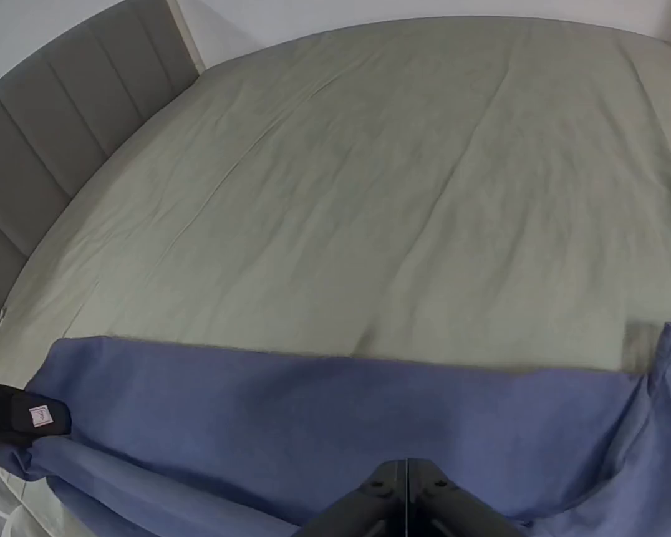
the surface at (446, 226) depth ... 26.6 centimetres
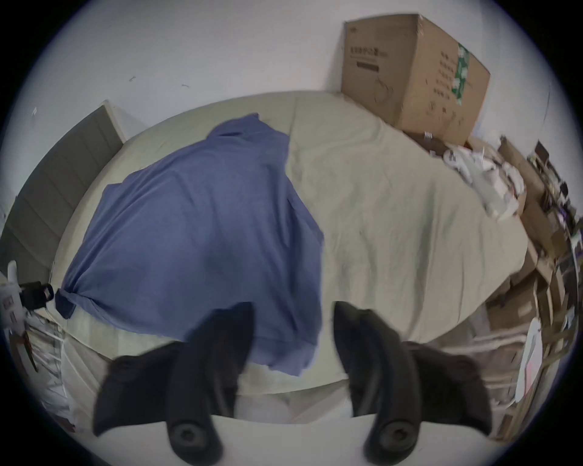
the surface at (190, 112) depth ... 68.8 centimetres
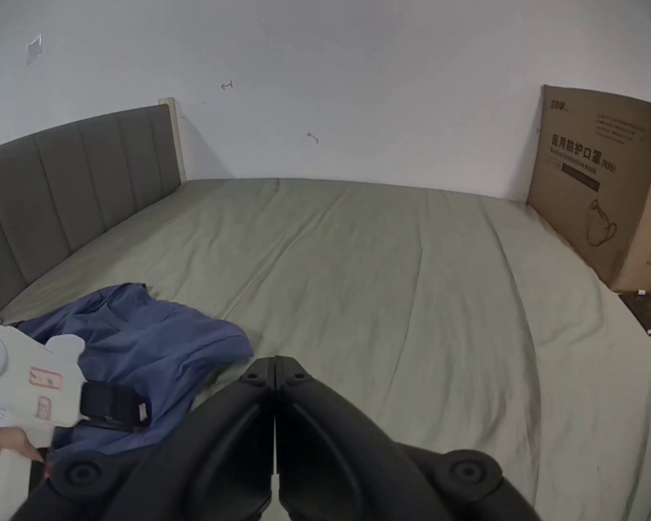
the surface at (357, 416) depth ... 7.2 centimetres
